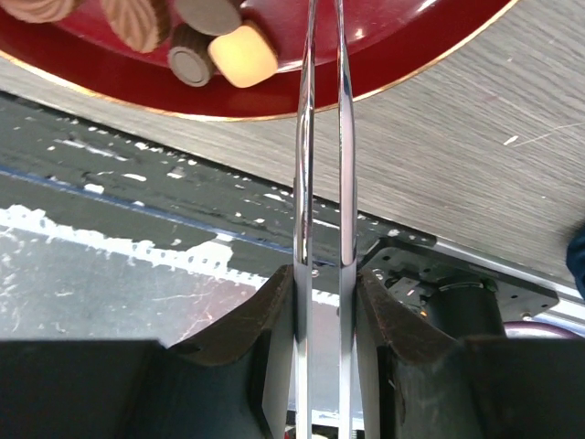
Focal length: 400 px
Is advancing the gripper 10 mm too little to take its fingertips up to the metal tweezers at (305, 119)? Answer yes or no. yes
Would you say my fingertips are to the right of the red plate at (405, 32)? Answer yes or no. no
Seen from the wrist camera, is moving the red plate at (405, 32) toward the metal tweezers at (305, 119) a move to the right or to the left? left
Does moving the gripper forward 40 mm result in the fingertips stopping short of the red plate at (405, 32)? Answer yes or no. yes
